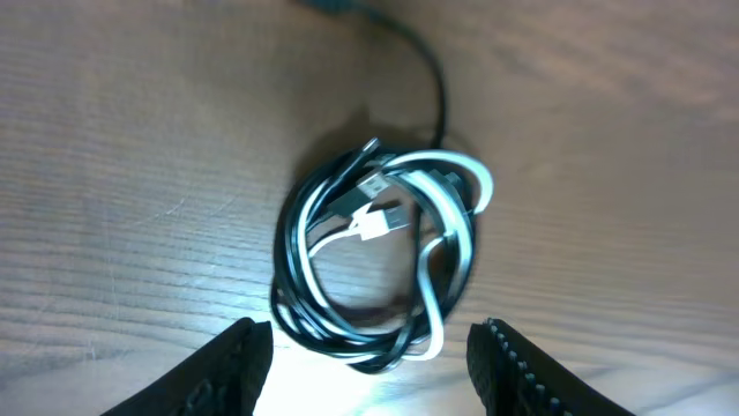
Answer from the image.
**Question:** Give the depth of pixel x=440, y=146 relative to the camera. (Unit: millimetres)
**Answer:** The camera is separated from pixel x=440, y=146 by 220 mm.

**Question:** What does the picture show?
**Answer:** A bundle of coiled black and white cables with USB plugs lies on a wooden surface, between two black gripper fingers.

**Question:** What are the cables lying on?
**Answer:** A wooden surface.

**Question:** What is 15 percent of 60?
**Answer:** 15 percent of 60 is 9.

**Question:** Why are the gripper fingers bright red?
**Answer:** They aren't red; they're black.

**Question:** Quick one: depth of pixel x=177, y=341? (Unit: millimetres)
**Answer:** Relative to the camera, pixel x=177, y=341 sits at a depth of 204 mm.

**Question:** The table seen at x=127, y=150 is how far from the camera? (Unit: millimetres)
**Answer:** The distance from the camera to the table seen at x=127, y=150 is 190 mm.

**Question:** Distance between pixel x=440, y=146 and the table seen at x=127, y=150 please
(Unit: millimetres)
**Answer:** From pixel x=440, y=146 to the table seen at x=127, y=150 it is 168 mm.

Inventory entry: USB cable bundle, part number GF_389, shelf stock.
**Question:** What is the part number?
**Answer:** The part number is GF_389.

